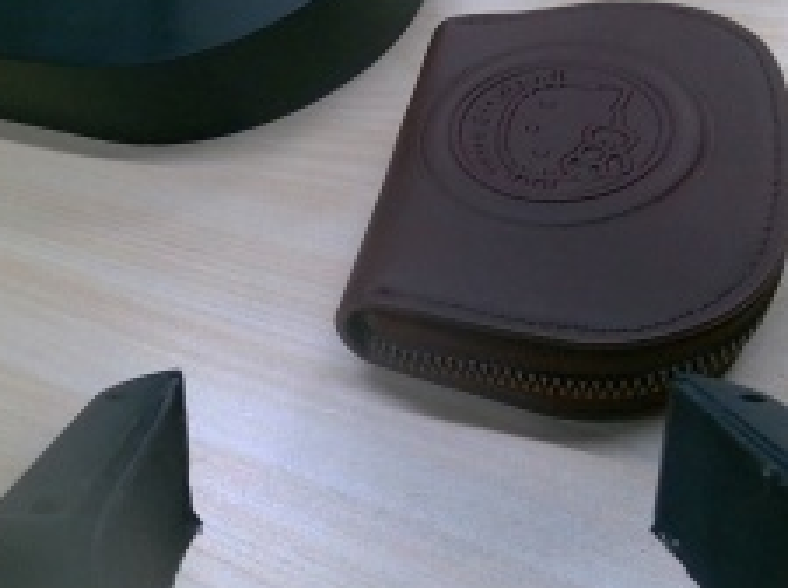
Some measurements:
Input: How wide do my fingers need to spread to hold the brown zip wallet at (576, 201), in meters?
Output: 0.085 metres
